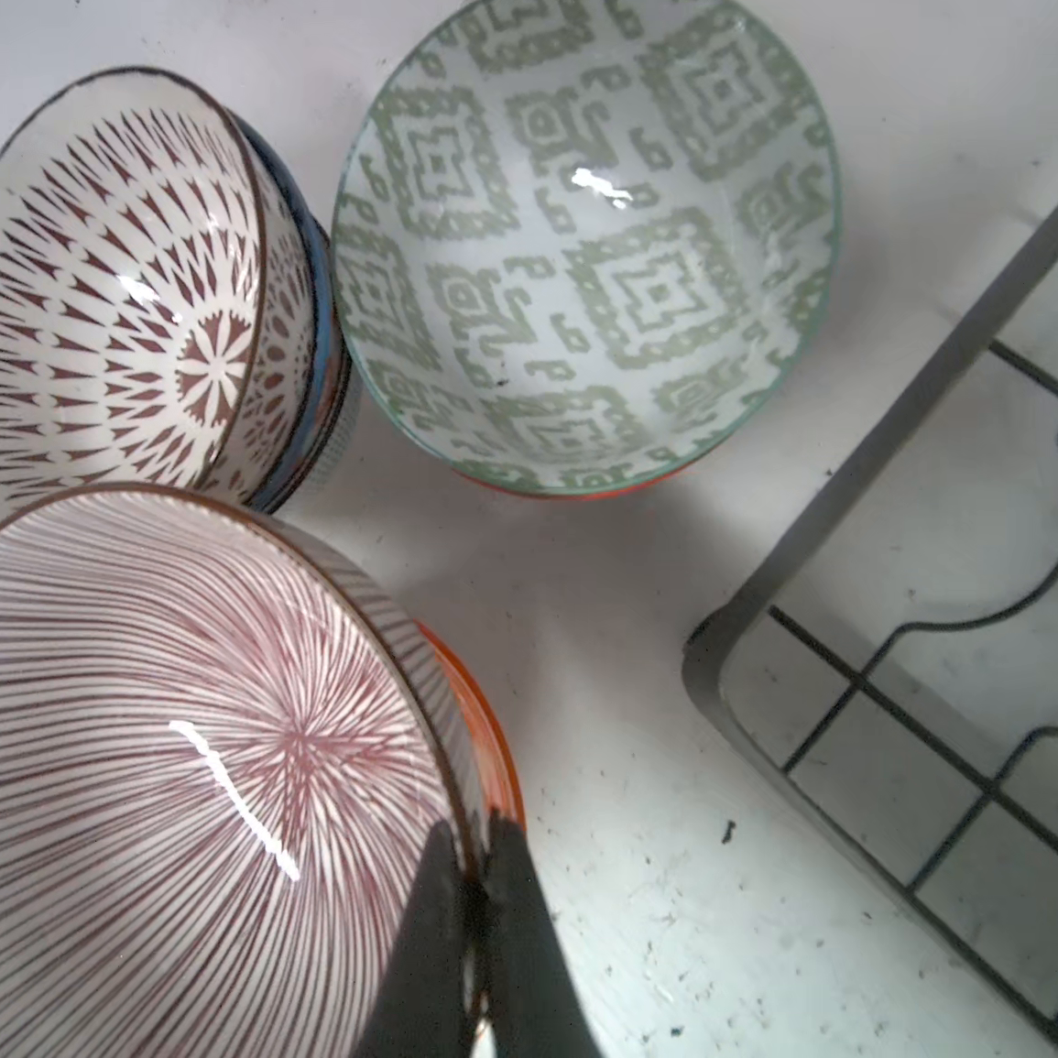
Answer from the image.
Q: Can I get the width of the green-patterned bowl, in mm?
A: ~118 millimeters
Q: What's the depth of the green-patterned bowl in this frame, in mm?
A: ~190 millimeters
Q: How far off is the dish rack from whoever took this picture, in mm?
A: ~168 millimeters
